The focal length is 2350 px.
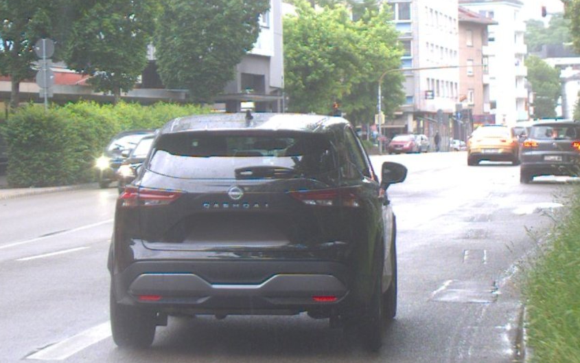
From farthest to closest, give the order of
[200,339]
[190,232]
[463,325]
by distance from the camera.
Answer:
1. [463,325]
2. [200,339]
3. [190,232]

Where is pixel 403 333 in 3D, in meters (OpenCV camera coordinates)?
(0.82, 1.10, 17.24)

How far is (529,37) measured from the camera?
2294 centimetres

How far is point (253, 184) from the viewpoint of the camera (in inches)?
582

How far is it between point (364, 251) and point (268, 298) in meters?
0.69

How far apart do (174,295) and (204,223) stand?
562mm

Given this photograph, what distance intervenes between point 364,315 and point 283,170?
1029mm

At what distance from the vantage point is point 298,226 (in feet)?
48.6

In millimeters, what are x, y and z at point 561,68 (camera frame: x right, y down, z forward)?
(2602, -1079, 22827)

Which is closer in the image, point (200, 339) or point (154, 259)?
point (154, 259)

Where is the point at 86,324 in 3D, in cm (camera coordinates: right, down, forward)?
(-154, 107, 1771)

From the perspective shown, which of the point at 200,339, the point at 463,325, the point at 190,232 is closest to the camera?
the point at 190,232

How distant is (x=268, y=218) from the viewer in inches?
581

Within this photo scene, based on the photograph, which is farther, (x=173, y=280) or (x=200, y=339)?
(x=200, y=339)

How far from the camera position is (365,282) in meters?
14.8

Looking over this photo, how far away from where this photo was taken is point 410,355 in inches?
597

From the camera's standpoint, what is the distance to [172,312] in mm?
14919

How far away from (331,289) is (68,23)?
52520mm

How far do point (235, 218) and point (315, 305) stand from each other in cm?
73

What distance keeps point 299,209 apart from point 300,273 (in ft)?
1.31

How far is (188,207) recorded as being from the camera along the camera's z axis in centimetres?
1487

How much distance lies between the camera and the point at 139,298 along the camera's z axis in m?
14.8
